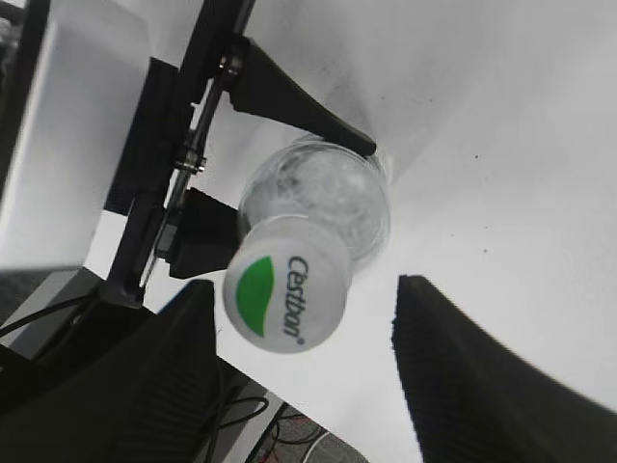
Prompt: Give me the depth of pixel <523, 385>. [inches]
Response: 2.9 inches

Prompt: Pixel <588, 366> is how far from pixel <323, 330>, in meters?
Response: 0.250 meters

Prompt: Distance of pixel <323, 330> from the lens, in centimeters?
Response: 11.6 centimeters

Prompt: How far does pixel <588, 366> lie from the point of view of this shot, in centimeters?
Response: 29.1 centimeters

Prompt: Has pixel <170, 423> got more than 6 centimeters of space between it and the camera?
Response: yes

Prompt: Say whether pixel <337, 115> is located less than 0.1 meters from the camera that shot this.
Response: no

